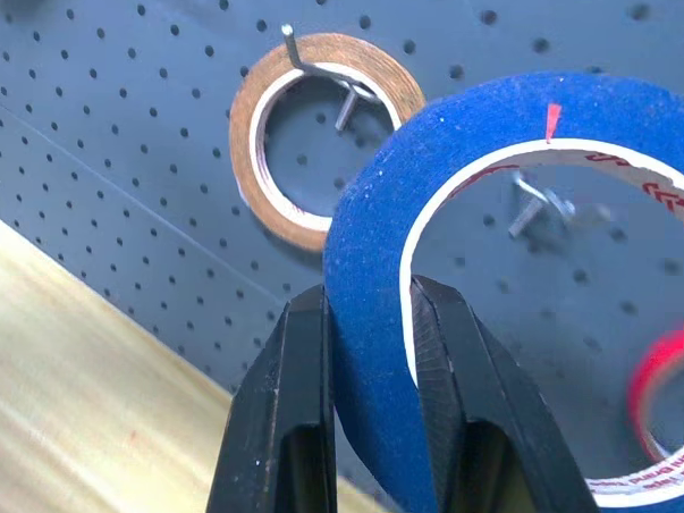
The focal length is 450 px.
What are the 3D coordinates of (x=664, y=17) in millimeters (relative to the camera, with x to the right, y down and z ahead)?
(112, -83, 157)

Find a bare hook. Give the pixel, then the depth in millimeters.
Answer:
(538, 208), 191 millimeters

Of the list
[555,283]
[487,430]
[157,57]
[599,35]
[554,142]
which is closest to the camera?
[487,430]

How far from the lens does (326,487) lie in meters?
0.065

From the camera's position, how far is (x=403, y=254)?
0.094 m

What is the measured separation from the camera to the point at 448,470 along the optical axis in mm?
67

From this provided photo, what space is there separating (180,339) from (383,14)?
233 mm

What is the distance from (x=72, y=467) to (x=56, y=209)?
0.171 metres

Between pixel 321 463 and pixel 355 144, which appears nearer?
pixel 321 463

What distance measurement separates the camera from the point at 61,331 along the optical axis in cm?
29.7

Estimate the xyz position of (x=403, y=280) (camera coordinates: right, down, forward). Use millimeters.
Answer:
(13, 5, 93)

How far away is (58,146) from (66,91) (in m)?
0.038

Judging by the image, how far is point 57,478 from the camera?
232 millimetres

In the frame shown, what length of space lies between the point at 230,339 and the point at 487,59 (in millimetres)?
212

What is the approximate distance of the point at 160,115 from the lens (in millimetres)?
246

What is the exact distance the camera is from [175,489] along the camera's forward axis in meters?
0.252

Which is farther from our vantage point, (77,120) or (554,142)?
(77,120)

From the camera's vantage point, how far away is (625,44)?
0.536 feet
